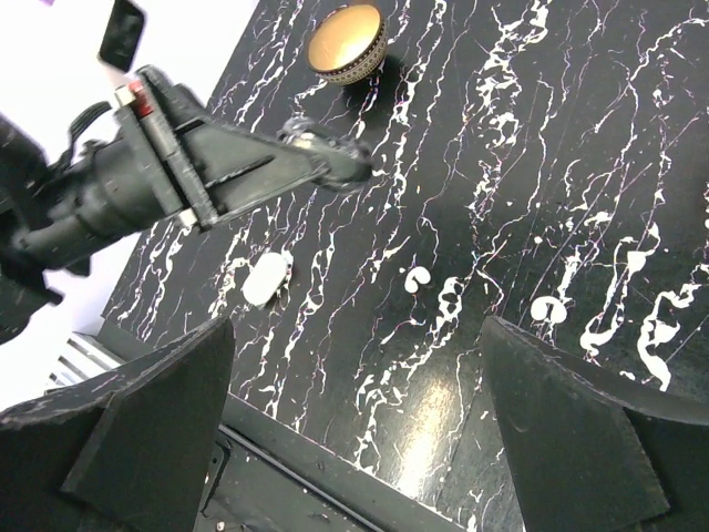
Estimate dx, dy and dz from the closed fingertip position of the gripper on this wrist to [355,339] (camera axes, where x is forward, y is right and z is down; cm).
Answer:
(30.6, -0.2, 5.3)

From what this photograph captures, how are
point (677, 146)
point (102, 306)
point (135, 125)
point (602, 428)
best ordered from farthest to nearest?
1. point (102, 306)
2. point (677, 146)
3. point (135, 125)
4. point (602, 428)

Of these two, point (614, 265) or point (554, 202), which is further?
point (554, 202)

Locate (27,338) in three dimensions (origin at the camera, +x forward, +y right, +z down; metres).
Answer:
(0.655, -0.507, 0.104)

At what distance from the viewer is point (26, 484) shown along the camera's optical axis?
0.058 meters

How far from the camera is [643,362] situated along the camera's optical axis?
33.1 centimetres

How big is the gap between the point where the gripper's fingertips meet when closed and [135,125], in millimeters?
195

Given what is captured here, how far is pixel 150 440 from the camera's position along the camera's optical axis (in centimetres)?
9.1

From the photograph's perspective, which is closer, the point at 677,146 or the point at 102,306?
the point at 677,146

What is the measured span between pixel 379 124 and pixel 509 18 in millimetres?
193

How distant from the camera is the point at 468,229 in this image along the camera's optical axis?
438 millimetres

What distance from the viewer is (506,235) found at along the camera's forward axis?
417mm

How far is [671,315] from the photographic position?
332 mm

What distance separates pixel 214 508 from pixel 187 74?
0.679m

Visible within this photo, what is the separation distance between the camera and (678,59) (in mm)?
397

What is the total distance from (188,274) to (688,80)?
2.009 ft

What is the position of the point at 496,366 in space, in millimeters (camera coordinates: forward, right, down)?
(132, 42, 29)

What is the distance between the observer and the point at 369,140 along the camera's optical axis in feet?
1.780

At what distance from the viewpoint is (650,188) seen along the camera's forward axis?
371 millimetres

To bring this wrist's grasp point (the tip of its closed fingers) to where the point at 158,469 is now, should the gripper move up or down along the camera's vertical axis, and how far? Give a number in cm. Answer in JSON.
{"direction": "down", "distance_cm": 2.4}

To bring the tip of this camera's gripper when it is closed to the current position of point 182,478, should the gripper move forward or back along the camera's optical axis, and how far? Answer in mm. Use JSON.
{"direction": "back", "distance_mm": 43}

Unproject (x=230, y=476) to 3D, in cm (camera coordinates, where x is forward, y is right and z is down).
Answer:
(46.7, -13.8, 22.2)

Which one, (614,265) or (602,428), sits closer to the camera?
(602,428)

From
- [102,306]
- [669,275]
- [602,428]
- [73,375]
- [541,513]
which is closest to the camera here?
[602,428]

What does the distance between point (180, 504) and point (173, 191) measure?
200 mm

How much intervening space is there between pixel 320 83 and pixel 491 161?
30.3 centimetres

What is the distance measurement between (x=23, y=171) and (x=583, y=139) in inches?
17.67
